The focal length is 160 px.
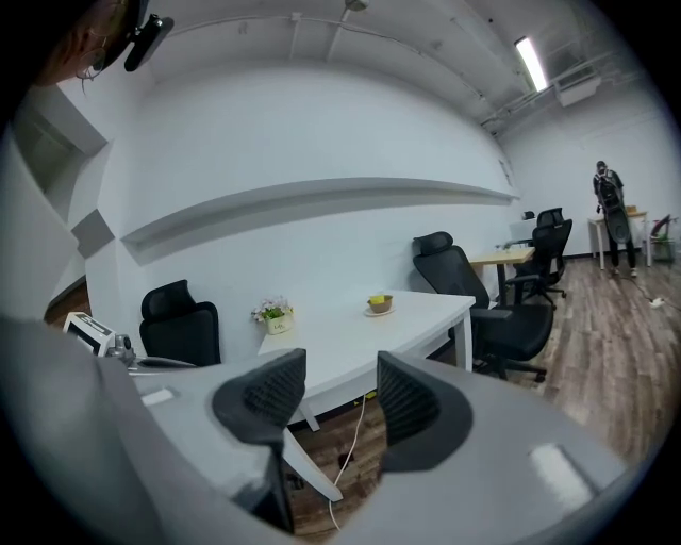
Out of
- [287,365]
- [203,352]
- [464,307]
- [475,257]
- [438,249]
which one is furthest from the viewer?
[475,257]

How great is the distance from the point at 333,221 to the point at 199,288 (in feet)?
2.912

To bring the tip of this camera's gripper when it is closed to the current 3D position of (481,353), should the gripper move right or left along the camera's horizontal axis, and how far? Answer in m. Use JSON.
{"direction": "right", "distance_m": 0.730}

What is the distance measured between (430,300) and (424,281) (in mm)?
631

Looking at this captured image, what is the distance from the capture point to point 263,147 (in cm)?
71.1

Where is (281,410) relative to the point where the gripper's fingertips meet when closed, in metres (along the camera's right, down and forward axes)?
(-0.026, 0.023, -0.038)

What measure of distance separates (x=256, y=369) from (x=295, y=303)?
0.868 metres

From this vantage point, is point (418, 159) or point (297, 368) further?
point (418, 159)

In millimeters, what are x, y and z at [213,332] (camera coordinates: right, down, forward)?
(-630, 300, 637)

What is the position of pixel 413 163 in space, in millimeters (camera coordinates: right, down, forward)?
(567, -857, 1070)

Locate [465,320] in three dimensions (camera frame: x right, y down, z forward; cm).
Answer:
(47.7, 19.1, 51.5)

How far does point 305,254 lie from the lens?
0.923 m

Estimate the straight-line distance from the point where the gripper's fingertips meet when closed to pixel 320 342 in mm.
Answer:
487

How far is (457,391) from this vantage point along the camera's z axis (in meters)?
0.044

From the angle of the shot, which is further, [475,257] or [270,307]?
[475,257]

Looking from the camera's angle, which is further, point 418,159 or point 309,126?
point 418,159

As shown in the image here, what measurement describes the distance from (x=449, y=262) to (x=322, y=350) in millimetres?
1080

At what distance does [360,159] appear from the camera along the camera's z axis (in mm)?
907

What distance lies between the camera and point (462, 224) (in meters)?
1.449

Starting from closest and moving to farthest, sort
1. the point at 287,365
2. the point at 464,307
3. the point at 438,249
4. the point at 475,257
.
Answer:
the point at 287,365 < the point at 464,307 < the point at 438,249 < the point at 475,257

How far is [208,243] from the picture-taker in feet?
2.445

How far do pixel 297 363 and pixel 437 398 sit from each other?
0.075m

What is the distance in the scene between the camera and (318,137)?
823 mm

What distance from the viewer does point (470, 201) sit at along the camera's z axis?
1.564m

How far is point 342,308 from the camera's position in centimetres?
93.1

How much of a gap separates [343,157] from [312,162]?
207mm

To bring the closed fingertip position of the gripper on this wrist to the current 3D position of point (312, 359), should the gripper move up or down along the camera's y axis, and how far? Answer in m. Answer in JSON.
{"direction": "down", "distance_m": 0.207}
